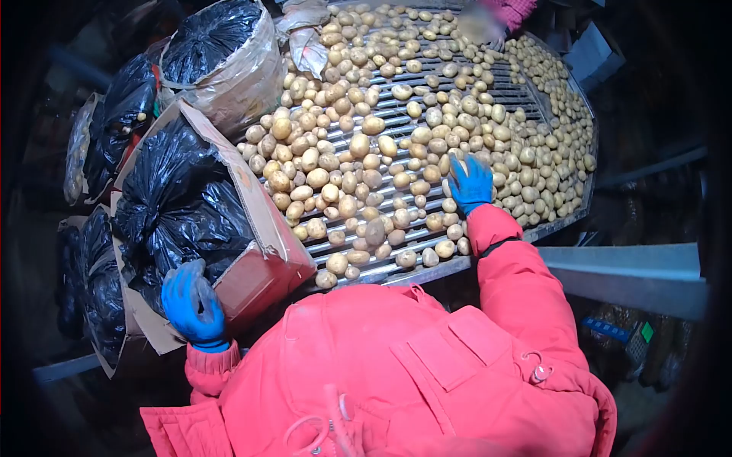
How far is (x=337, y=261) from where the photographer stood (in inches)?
20.74

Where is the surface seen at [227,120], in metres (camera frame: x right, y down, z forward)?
(-0.329, -0.262, 0.477)

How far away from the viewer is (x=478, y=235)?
1.361 ft

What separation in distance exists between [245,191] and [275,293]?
0.178 meters

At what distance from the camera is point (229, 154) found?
32.8cm

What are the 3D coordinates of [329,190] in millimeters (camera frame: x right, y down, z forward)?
(-67, -78, 534)

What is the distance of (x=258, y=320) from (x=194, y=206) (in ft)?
0.772

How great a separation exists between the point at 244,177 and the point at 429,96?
51.7cm

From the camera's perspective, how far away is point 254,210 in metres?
0.295

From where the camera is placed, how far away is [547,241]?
1.642 ft

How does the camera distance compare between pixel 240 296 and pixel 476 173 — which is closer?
pixel 240 296

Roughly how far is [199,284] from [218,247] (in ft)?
0.254

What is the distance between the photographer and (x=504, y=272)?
1.045 feet

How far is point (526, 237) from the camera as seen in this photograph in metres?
0.503

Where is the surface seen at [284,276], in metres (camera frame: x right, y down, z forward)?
(-0.116, 0.081, 0.351)

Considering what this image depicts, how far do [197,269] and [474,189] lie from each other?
21.48 inches

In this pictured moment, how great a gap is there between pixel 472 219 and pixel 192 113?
25.00 inches

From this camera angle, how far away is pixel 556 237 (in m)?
0.497

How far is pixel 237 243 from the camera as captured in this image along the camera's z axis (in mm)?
302
